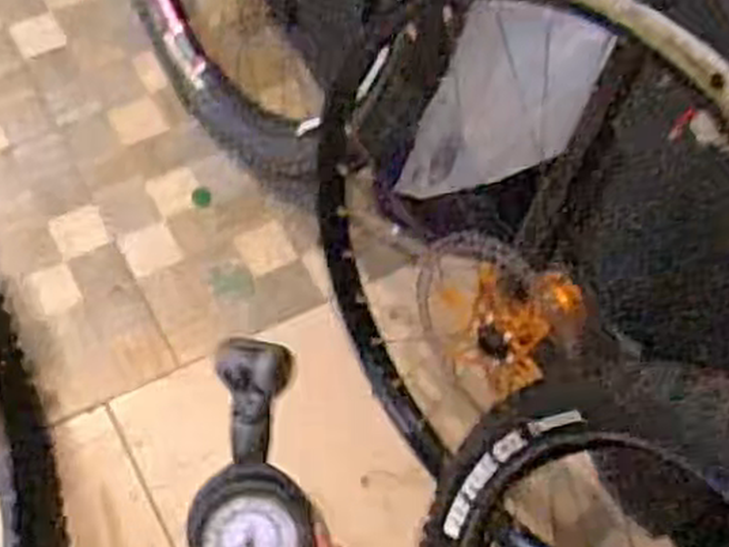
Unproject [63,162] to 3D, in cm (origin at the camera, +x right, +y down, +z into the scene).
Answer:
(-40.6, -14.9, 125.2)

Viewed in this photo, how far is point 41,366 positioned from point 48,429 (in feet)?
0.27

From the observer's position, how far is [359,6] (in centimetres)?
101.8

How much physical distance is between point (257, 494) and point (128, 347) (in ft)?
2.29

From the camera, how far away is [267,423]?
46.3 centimetres

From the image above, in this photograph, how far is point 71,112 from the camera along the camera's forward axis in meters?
1.29

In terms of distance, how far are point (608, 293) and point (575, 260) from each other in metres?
0.04

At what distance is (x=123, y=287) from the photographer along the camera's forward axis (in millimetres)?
1157

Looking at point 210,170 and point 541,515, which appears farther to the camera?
point 210,170

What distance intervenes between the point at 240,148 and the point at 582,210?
0.63 meters

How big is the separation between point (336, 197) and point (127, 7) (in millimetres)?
535

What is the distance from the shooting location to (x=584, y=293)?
74.4cm

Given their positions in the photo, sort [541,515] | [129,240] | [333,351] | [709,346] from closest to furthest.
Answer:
1. [709,346]
2. [541,515]
3. [333,351]
4. [129,240]

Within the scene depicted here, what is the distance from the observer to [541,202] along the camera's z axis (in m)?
0.77

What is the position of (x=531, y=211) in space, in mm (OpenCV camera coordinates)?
(134, -49, 785)

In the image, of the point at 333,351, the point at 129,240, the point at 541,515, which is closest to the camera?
the point at 541,515

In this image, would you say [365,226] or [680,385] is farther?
[365,226]

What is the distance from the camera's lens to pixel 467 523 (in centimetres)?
81.6

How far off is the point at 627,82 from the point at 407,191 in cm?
34.3

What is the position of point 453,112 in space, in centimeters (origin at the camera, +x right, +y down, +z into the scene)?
(8.4, -15.3, 92.8)

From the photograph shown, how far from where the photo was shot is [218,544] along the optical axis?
17.48 inches

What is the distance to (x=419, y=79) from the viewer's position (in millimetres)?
941
